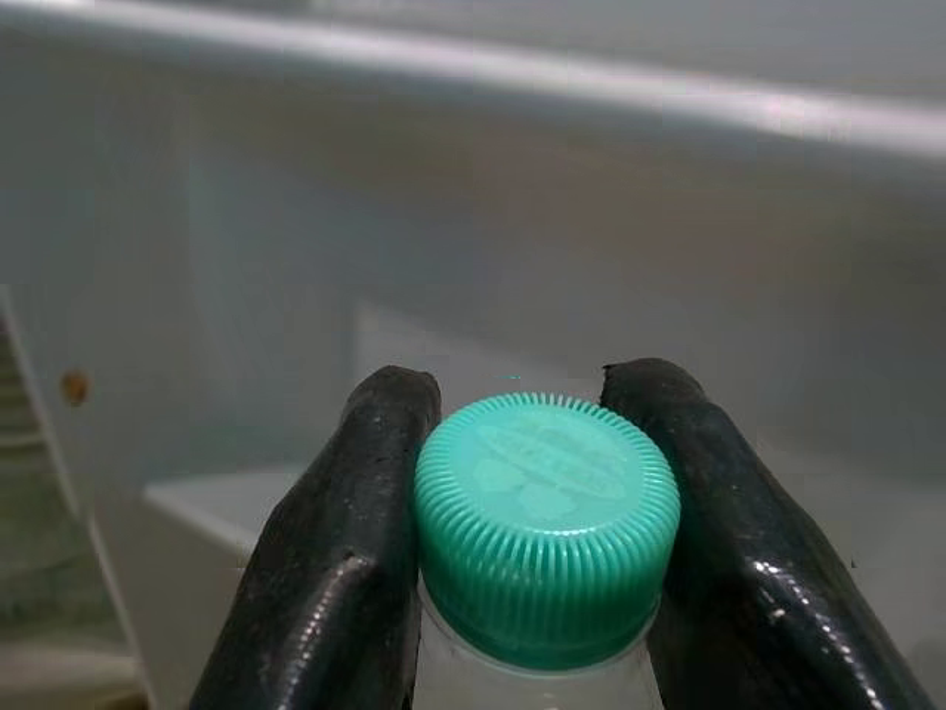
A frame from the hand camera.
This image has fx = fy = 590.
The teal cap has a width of 1 inch.
